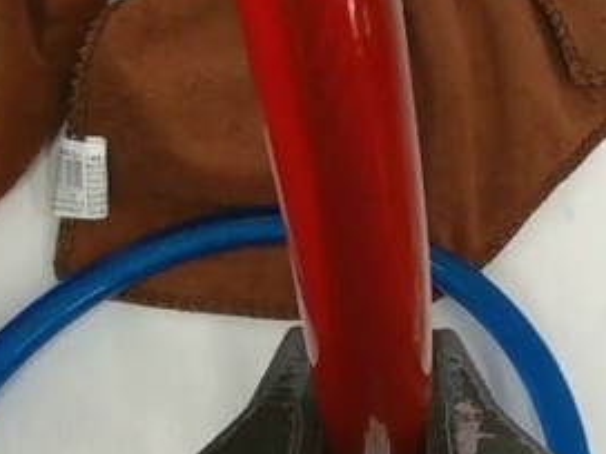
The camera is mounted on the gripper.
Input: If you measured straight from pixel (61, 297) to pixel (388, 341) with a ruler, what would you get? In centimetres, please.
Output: Approximately 19.9 centimetres.
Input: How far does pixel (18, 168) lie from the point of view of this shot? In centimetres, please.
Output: Approximately 29.8 centimetres.
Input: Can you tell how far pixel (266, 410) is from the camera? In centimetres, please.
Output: Approximately 10.8 centimetres.
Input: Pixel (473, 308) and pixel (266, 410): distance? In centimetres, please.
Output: Approximately 18.6 centimetres.
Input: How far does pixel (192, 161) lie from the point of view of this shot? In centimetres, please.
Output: Approximately 28.9 centimetres.
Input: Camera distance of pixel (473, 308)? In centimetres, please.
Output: Approximately 28.6 centimetres.
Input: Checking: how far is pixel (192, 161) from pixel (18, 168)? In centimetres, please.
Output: Approximately 5.4 centimetres.
